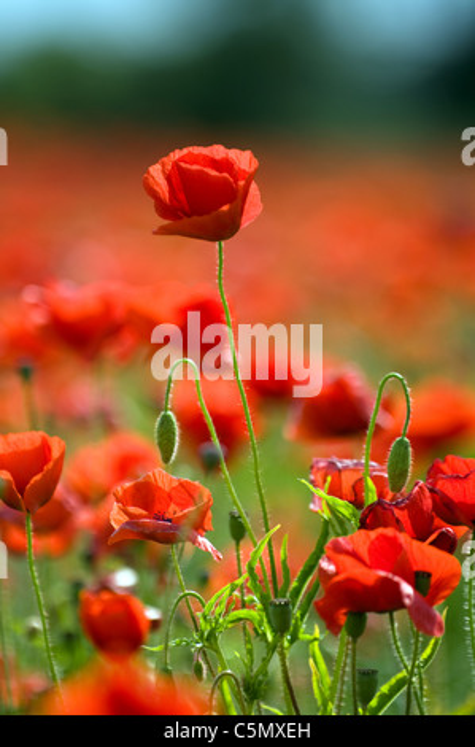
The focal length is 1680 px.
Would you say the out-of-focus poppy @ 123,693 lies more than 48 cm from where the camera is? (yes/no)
Yes.

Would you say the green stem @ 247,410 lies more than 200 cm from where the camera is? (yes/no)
No.

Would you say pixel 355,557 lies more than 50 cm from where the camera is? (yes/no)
Yes.

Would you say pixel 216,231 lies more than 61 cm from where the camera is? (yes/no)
Yes.

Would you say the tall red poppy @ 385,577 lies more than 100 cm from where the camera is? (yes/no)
No.

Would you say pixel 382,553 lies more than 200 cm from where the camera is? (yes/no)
No.

